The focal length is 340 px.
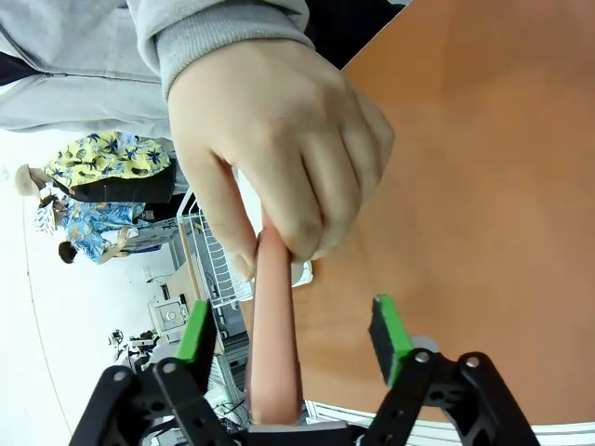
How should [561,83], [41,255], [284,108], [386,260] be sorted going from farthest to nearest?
[41,255]
[386,260]
[561,83]
[284,108]

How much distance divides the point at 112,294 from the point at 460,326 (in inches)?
186.12

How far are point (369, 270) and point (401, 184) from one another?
0.158 metres

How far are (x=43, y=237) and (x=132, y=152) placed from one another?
3278 millimetres

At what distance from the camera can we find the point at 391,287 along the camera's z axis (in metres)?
0.510

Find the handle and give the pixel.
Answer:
[275, 343]

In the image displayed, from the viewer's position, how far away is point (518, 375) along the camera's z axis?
1.100 ft

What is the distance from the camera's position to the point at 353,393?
622 mm

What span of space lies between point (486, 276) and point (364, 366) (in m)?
0.310

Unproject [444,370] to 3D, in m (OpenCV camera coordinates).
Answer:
(0.050, 0.048, 0.100)

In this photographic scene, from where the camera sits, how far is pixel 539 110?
282 mm

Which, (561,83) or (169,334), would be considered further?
(169,334)

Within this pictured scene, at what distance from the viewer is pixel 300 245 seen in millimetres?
186

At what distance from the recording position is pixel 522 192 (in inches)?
12.52

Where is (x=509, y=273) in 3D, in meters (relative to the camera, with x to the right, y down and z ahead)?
(0.251, 0.053, 0.343)

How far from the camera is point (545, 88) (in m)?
0.270

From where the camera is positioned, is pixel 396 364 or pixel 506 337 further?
pixel 506 337

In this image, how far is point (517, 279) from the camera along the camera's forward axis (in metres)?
0.336
